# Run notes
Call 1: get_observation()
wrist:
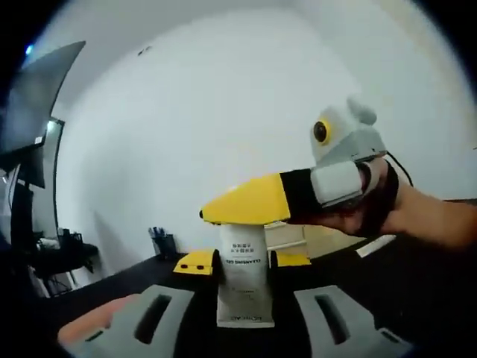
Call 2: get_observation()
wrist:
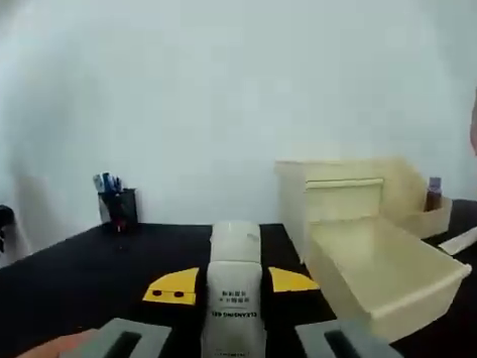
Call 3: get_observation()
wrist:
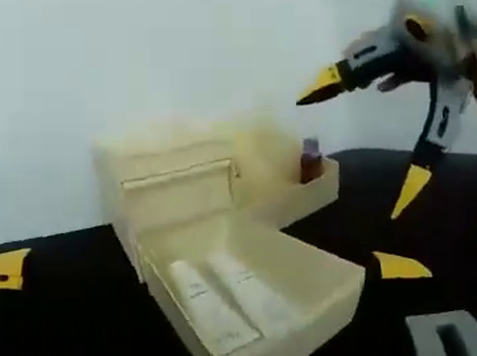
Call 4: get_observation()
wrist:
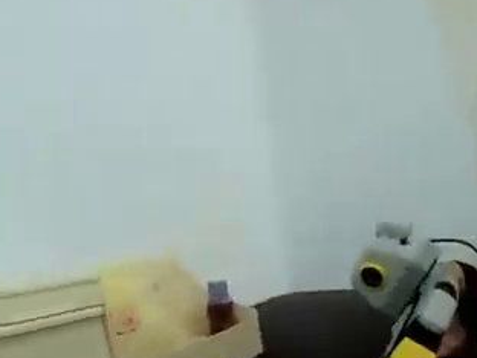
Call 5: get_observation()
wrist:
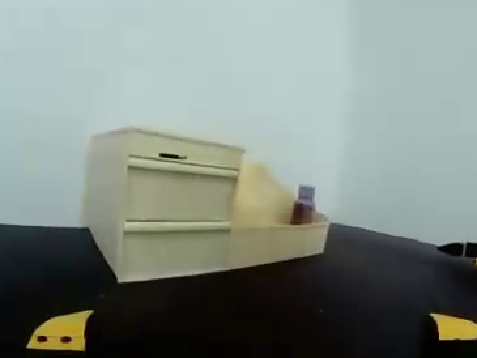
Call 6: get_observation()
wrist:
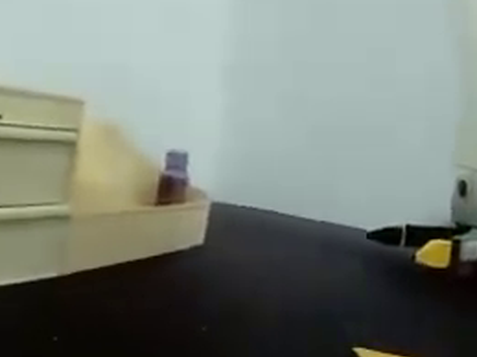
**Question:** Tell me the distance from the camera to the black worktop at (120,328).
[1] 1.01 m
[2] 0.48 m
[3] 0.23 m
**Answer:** 3

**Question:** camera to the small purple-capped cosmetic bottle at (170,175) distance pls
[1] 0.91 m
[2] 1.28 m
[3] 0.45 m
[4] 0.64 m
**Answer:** 3

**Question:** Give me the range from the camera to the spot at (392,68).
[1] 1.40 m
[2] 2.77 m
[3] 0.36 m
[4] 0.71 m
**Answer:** 4

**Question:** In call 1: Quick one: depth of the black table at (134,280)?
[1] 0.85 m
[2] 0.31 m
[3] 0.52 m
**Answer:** 2

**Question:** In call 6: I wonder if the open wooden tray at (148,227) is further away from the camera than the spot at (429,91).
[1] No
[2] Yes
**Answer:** 1

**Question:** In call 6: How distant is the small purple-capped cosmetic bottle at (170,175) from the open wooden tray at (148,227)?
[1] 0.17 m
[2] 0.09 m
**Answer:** 2

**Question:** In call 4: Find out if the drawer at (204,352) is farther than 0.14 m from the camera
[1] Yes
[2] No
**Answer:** 1

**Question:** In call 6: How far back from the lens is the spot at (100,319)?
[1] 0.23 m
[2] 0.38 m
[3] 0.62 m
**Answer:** 1

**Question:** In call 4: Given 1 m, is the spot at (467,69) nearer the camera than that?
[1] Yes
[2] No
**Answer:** 1

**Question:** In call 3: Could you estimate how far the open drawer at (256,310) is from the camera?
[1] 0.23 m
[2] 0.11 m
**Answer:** 1

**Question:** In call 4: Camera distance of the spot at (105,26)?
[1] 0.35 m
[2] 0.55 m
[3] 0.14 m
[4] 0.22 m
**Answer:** 2

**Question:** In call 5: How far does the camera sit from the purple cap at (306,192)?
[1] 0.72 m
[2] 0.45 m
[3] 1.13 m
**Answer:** 2

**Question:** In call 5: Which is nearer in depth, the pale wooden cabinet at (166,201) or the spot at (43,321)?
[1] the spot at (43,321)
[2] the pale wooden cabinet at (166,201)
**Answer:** 1

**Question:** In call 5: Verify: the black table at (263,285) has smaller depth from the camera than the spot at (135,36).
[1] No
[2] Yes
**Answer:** 2

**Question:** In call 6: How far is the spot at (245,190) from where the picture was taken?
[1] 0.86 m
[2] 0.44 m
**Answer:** 1

